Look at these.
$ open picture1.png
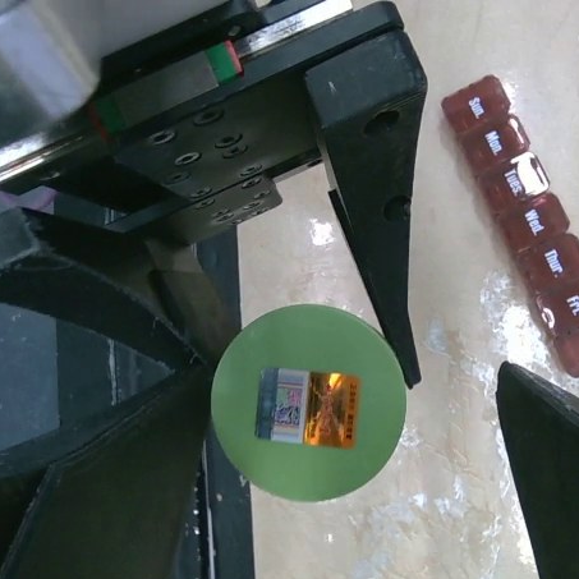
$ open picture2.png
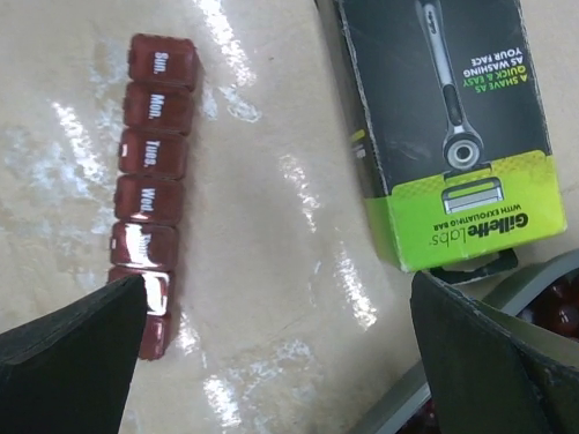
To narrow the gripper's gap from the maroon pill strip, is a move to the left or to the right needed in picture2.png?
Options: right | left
left
